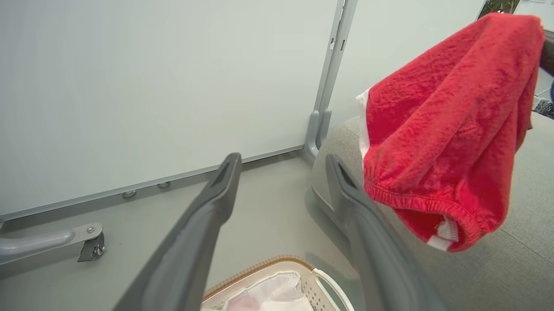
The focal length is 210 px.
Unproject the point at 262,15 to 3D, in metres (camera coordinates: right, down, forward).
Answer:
(-0.041, -0.353, 0.551)

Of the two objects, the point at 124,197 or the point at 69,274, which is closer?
the point at 69,274

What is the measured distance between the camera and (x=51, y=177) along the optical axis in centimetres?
48.6

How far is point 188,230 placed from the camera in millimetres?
66

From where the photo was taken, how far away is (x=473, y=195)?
199 millimetres

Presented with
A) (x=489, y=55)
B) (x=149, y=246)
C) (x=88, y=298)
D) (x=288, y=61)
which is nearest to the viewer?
(x=489, y=55)

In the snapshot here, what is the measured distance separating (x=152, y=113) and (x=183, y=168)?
0.678ft

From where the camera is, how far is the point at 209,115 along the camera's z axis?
624mm

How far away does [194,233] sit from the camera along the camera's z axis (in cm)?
6.5

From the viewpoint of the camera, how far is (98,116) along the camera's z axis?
1.562 ft

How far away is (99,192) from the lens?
0.572 metres

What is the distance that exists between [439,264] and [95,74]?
77.9 cm

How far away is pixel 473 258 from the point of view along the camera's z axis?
329mm

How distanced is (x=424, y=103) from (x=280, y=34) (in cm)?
50.0

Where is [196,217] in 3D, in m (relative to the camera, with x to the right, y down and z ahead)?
(-0.027, 0.023, 0.070)

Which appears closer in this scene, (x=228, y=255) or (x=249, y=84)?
(x=228, y=255)

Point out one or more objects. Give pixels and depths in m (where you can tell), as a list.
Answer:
- shorts [446, 121]: 0.202 m
- basket [268, 265]: 0.406 m
- seat [519, 242]

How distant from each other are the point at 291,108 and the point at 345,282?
1.859 feet
